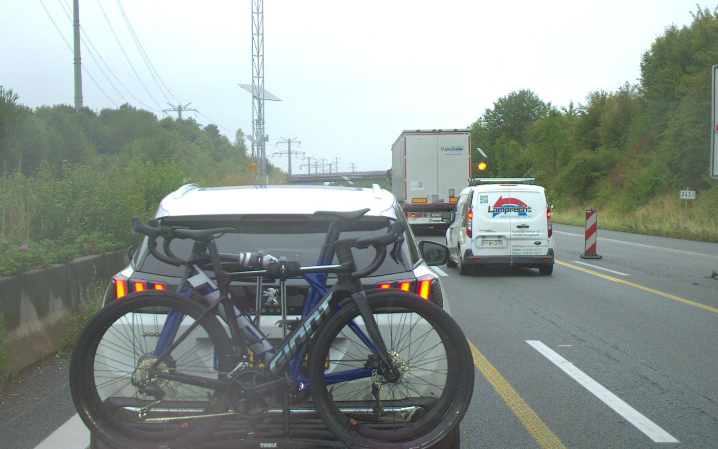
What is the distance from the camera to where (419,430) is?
221 inches

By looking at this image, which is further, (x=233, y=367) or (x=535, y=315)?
(x=535, y=315)

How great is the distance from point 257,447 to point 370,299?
875mm

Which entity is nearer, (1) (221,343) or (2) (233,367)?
(2) (233,367)

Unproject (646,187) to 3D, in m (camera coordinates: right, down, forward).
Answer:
(16.75, -2.13, 79.68)

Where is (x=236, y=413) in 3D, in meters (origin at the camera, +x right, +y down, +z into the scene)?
(-0.50, 0.76, 5.54)

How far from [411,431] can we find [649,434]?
10.5 feet

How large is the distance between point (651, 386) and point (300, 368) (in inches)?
242

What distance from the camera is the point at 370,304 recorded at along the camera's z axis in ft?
18.7

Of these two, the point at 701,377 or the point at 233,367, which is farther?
the point at 701,377

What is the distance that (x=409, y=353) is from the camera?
20.4 feet

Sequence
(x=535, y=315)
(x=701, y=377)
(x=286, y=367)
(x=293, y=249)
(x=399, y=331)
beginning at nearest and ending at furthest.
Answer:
1. (x=286, y=367)
2. (x=293, y=249)
3. (x=399, y=331)
4. (x=701, y=377)
5. (x=535, y=315)

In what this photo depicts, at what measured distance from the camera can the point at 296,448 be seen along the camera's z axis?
5.51m

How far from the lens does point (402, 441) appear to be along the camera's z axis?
232 inches

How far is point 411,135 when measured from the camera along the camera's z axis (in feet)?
170

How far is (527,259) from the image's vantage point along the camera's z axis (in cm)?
2538

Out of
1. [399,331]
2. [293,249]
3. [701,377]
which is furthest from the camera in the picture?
[701,377]

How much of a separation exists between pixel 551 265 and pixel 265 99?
4061 cm

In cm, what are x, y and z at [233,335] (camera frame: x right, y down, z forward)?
(-56, 49, 610)

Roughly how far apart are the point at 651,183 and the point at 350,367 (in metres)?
74.6

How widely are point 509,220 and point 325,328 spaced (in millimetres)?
20145

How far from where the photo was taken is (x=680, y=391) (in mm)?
10842

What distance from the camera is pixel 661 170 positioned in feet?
259
